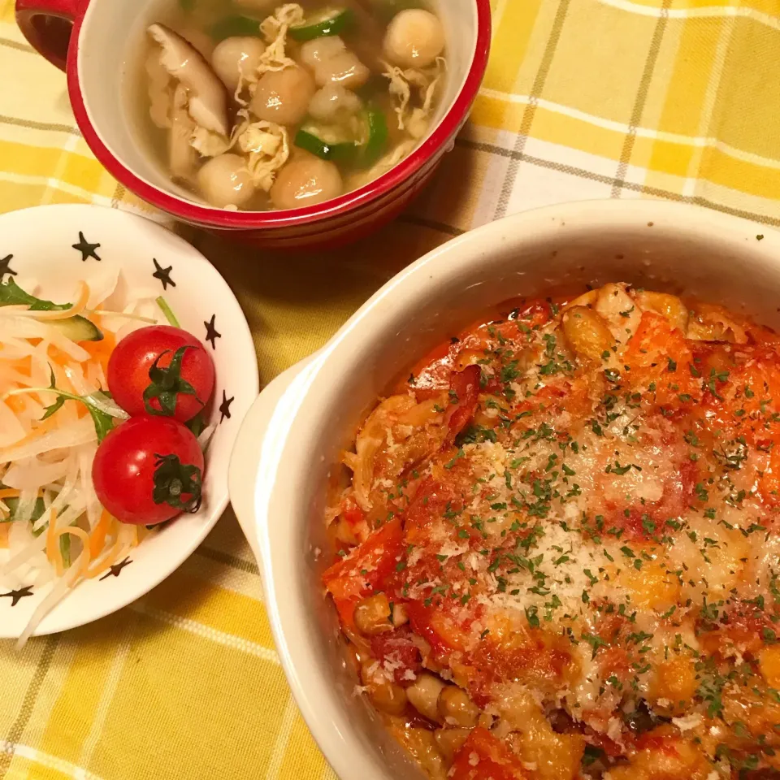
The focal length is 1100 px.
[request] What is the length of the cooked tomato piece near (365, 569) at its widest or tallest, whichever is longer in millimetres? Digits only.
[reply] 24
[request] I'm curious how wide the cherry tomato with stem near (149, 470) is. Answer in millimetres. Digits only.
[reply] 27
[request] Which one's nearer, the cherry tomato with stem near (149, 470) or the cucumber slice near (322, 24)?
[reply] cherry tomato with stem
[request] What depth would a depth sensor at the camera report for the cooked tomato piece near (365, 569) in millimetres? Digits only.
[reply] 251
